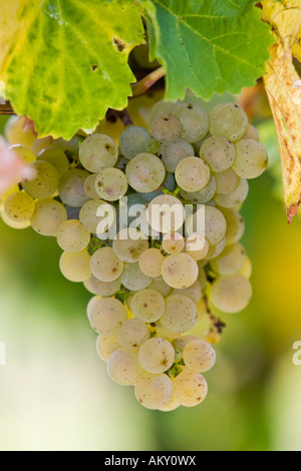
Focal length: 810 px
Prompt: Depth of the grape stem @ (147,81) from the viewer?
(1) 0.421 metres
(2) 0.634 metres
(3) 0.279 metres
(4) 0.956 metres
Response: 3

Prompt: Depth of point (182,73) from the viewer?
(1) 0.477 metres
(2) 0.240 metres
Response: 2

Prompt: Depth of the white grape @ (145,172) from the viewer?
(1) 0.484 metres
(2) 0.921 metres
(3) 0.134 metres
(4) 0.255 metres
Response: 4

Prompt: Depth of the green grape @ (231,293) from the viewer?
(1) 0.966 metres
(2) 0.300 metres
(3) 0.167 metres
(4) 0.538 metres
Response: 2

